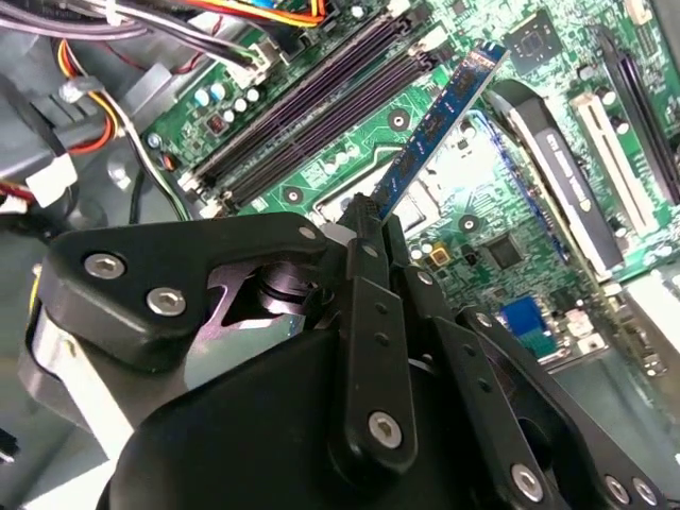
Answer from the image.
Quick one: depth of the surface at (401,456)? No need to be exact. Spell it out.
six centimetres
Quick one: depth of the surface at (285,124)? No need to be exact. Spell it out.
twenty-two centimetres
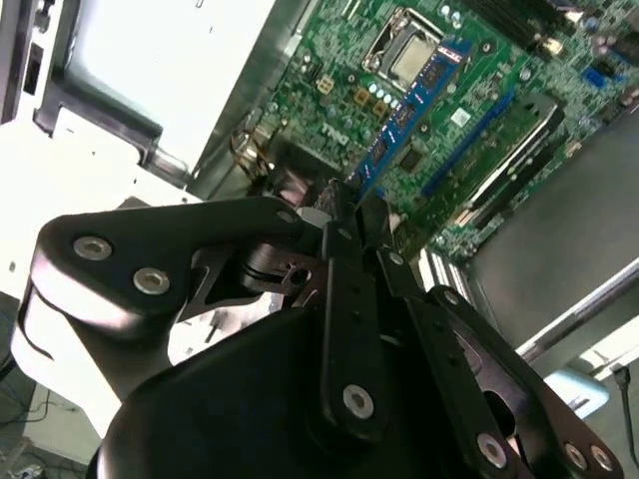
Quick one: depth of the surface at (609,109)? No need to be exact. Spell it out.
thirty-one centimetres
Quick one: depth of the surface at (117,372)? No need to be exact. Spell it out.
seven centimetres
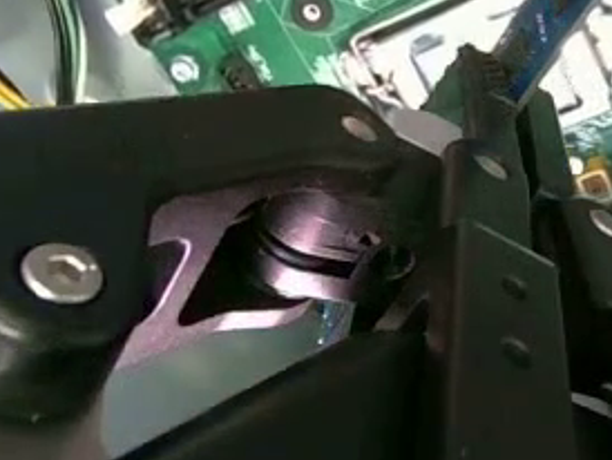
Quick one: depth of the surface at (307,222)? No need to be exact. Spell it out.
eleven centimetres
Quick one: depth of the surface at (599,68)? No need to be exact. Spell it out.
twenty-three centimetres
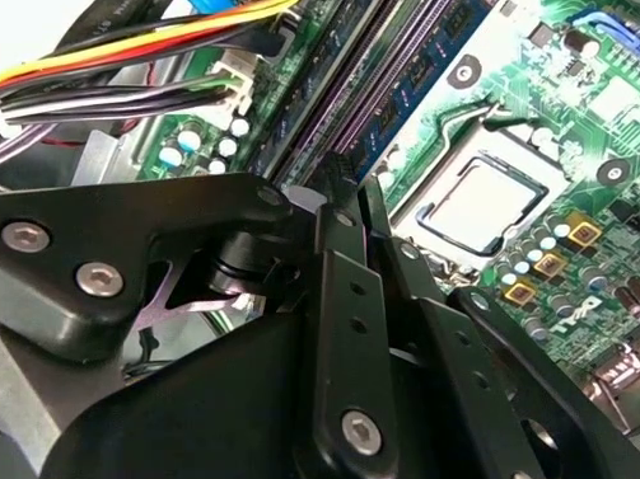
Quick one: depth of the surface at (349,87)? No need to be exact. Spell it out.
sixteen centimetres
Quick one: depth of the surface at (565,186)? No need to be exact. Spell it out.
nineteen centimetres
